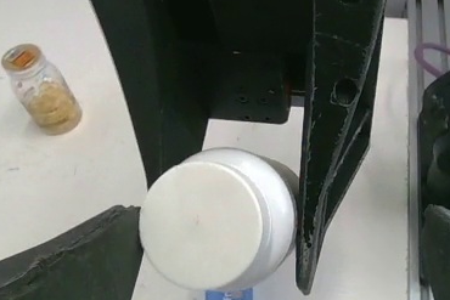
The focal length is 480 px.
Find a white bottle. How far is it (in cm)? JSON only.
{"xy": [219, 215], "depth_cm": 14.3}
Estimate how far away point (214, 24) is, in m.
0.184
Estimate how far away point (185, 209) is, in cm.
14.5
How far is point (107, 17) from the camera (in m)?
0.160
